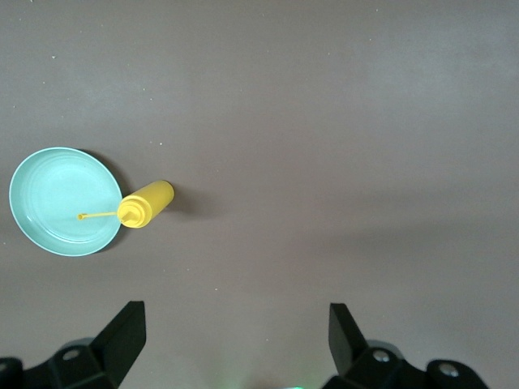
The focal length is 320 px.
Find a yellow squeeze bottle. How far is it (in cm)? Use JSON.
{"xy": [139, 207], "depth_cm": 42.6}
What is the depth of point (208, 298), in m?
0.618
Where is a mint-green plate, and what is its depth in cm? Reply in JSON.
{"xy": [60, 182], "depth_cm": 56.1}
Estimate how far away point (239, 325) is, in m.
0.631
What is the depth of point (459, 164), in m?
0.568
